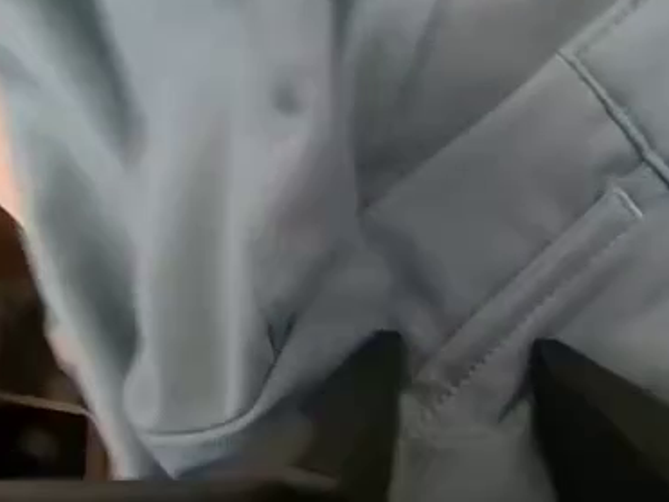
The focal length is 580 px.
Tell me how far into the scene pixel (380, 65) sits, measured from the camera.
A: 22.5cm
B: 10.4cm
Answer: B
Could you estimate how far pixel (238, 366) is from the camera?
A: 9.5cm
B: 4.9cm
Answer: A
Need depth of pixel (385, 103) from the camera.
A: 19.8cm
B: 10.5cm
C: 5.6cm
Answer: B
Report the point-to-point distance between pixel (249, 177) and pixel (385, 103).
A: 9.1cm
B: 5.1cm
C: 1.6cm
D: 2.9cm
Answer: D
